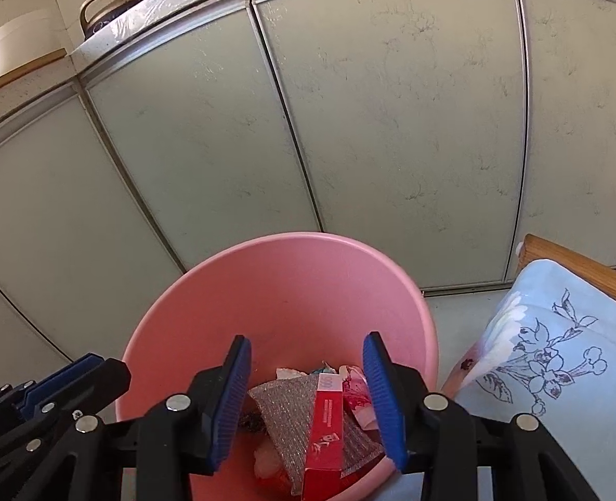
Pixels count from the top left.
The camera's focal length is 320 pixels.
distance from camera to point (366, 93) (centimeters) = 44.1
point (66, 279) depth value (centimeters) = 44.2
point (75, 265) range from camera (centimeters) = 46.3
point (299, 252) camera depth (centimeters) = 27.1
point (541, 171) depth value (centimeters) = 45.7
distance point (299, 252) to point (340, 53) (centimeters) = 32.2
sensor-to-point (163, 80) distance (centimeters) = 45.3
